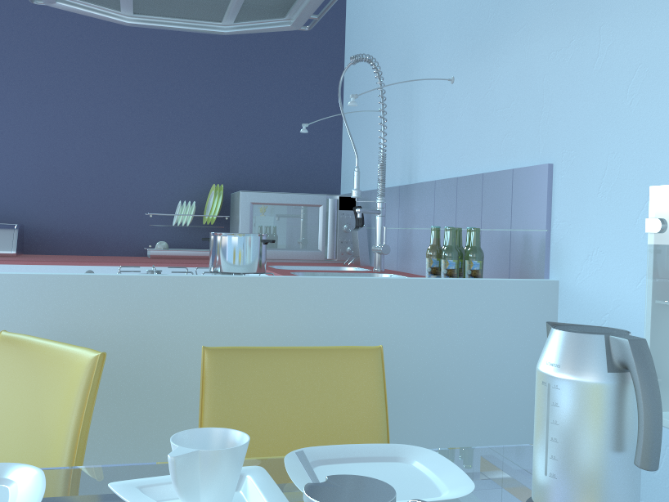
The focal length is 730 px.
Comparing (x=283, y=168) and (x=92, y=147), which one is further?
(x=283, y=168)

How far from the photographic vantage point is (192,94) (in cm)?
386

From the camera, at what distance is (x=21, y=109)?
3.64m

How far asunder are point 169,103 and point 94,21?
0.55 metres

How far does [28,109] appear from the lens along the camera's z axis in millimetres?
3644

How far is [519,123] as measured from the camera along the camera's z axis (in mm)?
2204

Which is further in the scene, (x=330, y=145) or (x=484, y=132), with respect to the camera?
(x=330, y=145)

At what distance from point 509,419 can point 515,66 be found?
1.06 m

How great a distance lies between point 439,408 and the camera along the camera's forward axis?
6.25ft

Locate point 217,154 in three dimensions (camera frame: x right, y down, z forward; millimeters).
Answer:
(-635, -524, 3904)

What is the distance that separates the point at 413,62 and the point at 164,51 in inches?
57.7

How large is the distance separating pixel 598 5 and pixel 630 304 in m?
0.76

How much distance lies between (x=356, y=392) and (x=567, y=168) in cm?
97

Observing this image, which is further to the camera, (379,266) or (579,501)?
(379,266)

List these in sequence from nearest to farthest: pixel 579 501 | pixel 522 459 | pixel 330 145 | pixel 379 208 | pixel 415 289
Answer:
1. pixel 579 501
2. pixel 522 459
3. pixel 415 289
4. pixel 379 208
5. pixel 330 145

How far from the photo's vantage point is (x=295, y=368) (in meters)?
1.35

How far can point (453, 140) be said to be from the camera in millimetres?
2657

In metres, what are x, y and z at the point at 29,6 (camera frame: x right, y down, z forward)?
(-1.54, -1.24, 3.63)

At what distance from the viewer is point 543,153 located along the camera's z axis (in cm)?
207

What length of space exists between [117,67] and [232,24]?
5.55ft

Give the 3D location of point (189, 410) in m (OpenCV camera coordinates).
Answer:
(-0.35, 0.38, 1.73)

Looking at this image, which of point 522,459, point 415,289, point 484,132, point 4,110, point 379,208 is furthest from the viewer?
point 4,110

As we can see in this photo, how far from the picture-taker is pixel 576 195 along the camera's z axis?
6.29 feet
